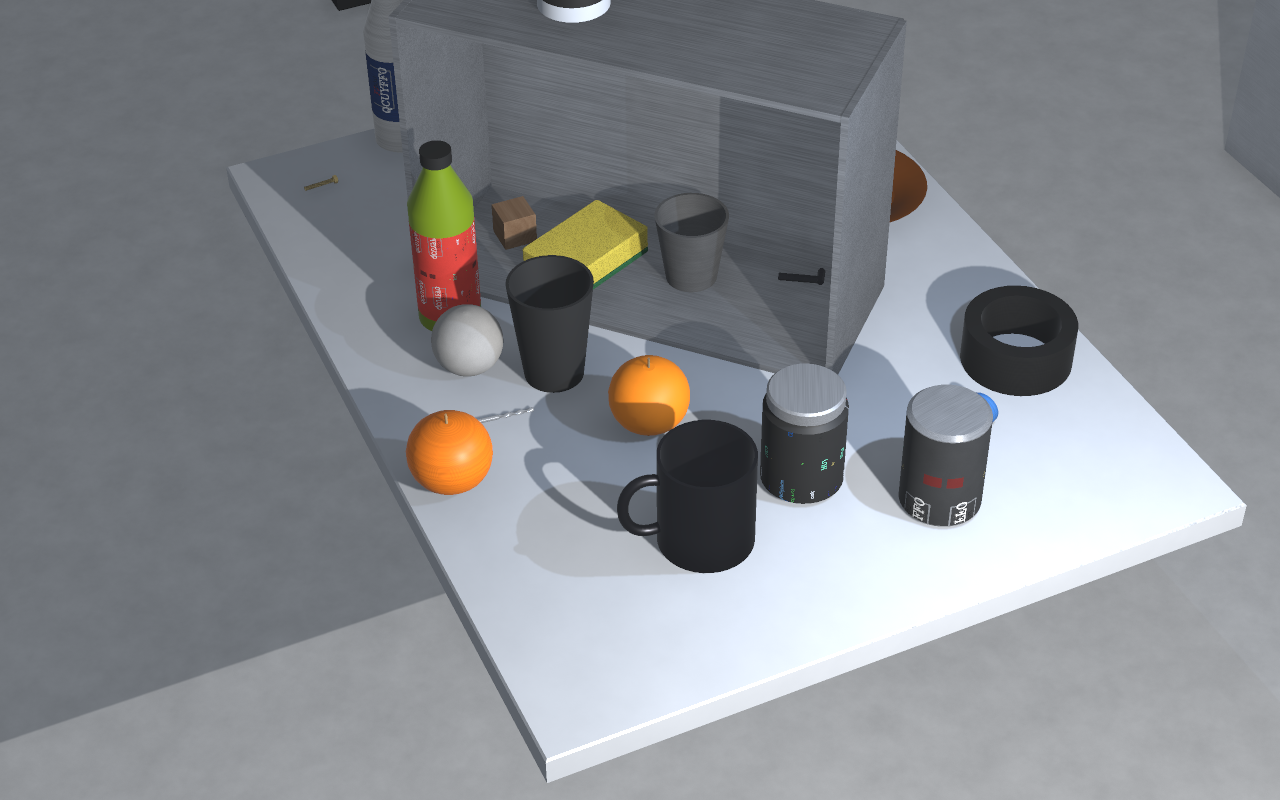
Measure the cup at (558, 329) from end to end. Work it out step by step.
Physical size ≈ 12.8 cm
Opposite edges: (543, 256), (571, 388)
Size in the image = √((571 - 543)² + (388 - 256)²) = 135 px
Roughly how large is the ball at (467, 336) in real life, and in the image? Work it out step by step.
Physical size ≈ 6.7 cm
Opposite edges: (467, 304), (467, 375)
Size in the image = 375 - 304 = 71 px
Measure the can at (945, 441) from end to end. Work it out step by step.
Physical size ≈ 12.6 cm
Opposite edges: (935, 525), (953, 385)
Size in the image = √((953 - 935)² + (525 - 385)²) = 141 px
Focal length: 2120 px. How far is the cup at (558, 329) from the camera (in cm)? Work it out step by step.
Depth = focal length · physical size / size in the image = 2120 · 12.8 / 135 = 201.0 cm
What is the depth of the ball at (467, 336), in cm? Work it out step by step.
Depth = focal length · physical size / size in the image = 2120 · 6.7 / 71 = 200.1 cm
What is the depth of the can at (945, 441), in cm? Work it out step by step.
Depth = focal length · physical size / size in the image = 2120 · 12.6 / 141 = 189.4 cm
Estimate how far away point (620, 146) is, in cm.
215.0
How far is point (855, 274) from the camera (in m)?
1.993
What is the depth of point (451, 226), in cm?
199.9
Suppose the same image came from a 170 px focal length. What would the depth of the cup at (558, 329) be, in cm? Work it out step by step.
Depth = focal length · physical size / size in the image = 170 · 12.8 / 135 = 16.1 cm
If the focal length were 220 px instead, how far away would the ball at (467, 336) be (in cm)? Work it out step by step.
Depth = focal length · physical size / size in the image = 220 · 6.7 / 71 = 20.8 cm
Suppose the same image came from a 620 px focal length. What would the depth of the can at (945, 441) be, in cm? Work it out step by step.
Depth = focal length · physical size / size in the image = 620 · 12.6 / 141 = 55.4 cm
